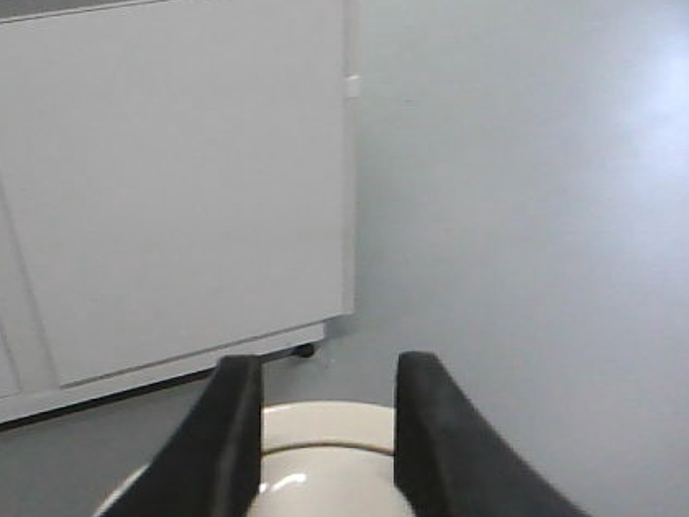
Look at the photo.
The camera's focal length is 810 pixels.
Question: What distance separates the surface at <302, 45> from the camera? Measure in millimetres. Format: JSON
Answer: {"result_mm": 1134}

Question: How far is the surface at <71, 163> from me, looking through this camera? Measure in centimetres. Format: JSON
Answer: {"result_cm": 113.0}

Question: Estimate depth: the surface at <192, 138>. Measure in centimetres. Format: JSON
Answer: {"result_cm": 116.6}

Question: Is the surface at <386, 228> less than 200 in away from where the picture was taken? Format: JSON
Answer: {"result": true}

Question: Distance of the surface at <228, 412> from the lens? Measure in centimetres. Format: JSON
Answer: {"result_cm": 9.6}

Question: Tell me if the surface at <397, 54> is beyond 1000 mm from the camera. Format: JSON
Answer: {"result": true}

